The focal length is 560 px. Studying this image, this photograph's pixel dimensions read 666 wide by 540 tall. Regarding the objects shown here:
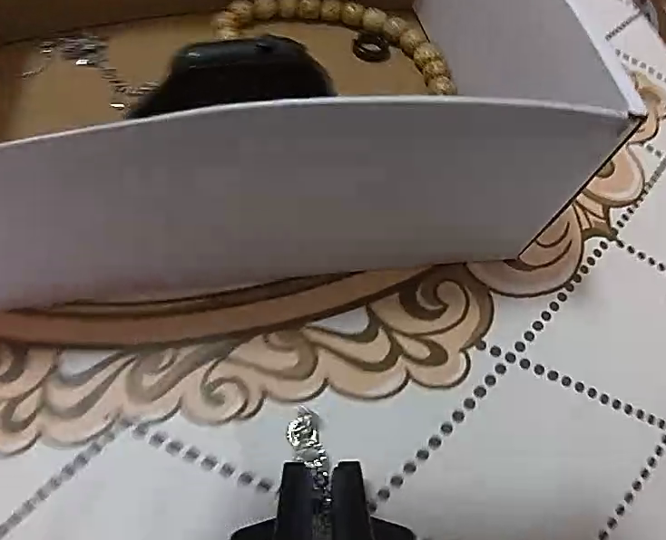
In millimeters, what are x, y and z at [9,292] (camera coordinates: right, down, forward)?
(-82, 4, 124)

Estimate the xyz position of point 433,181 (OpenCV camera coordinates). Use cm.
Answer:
(2.1, -1.9, 11.7)

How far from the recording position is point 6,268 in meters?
0.11

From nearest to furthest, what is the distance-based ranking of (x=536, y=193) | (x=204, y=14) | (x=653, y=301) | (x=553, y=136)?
(x=553, y=136) → (x=536, y=193) → (x=653, y=301) → (x=204, y=14)

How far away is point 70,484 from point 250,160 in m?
0.09

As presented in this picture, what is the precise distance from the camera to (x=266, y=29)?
19.4 centimetres

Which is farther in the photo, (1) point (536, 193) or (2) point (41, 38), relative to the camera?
(2) point (41, 38)

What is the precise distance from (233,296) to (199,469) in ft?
0.15

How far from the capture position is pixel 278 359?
143 millimetres

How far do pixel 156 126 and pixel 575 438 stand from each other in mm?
135

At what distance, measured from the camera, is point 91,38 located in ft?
0.60

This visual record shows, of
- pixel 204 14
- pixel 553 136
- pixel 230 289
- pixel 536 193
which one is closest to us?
pixel 553 136

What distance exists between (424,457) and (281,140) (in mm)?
88

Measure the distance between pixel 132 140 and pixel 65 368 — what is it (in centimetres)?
7.6

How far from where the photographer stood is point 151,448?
0.13 m

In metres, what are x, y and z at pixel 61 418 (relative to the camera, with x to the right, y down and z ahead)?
(-0.070, 0.037, 0.128)

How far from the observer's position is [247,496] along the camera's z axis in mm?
127

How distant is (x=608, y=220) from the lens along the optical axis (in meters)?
0.18

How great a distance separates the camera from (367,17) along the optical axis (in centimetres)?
19.5

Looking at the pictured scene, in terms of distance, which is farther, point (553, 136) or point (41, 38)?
point (41, 38)

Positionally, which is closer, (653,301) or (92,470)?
(92,470)

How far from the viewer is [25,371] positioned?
13.1cm

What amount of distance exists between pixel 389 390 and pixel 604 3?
9.57 inches
